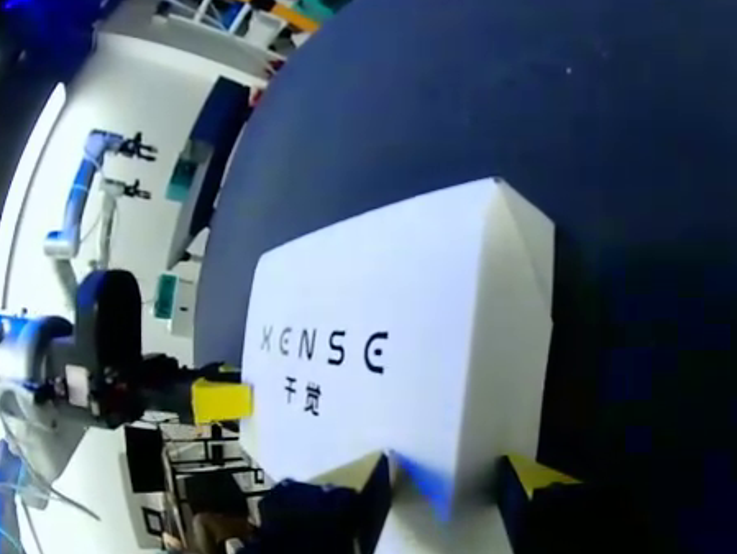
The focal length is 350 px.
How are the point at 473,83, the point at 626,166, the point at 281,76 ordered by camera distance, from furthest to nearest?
the point at 281,76
the point at 473,83
the point at 626,166

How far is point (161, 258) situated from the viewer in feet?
8.541

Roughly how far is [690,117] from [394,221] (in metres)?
0.130

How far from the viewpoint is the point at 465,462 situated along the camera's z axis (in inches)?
3.33

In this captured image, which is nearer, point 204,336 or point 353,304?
point 353,304

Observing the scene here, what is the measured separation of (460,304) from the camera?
0.309ft

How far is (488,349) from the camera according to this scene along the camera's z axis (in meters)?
0.092

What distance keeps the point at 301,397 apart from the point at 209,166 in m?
1.336

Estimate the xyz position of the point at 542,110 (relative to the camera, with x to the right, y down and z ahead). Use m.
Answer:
(0.079, -0.085, 0.139)

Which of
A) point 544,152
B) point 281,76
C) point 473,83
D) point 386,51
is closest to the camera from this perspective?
point 544,152

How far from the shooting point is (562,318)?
0.368 feet

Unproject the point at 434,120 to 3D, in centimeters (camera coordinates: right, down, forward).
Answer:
(3.7, -10.0, 20.0)

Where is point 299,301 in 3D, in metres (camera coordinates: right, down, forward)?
(-0.035, 0.012, 0.169)

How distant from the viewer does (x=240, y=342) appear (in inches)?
15.28

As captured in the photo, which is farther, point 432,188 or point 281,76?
point 281,76

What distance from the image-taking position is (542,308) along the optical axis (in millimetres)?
108

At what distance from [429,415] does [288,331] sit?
10.1cm

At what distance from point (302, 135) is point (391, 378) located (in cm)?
34.9

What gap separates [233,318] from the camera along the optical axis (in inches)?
16.88

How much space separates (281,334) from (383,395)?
0.087 m

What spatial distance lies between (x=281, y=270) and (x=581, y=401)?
0.166 metres

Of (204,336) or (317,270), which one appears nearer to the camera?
(317,270)

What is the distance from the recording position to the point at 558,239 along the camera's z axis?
120 millimetres
